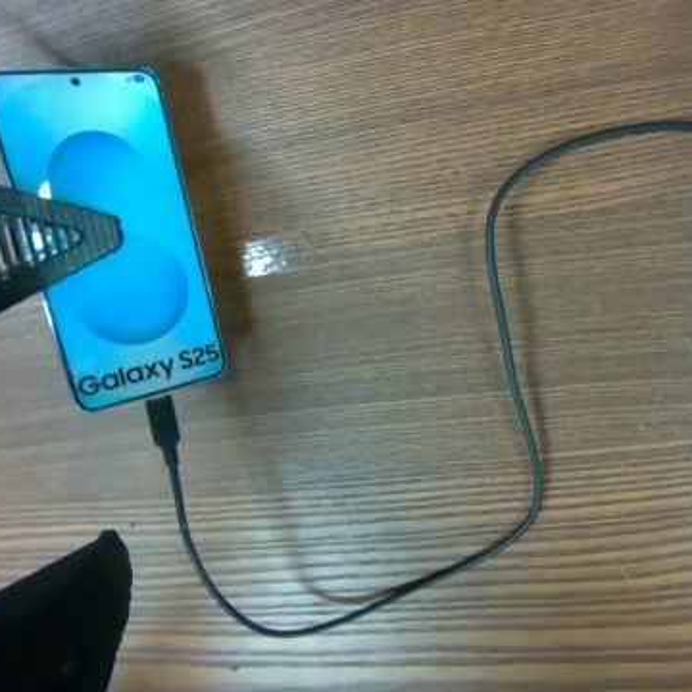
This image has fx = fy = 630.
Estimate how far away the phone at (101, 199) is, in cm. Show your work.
True size ≈ 14.4 cm
Edge pixels: (65, 71), (157, 392)
Size in the image = √((157 − 65)² + (392 − 71)²) = 334 px
Depth = focal length × true size / size in the image = 630 × 14.4 / 334 = 27.2 cm
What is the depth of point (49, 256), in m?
0.255
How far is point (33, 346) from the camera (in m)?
0.352
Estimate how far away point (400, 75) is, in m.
0.285
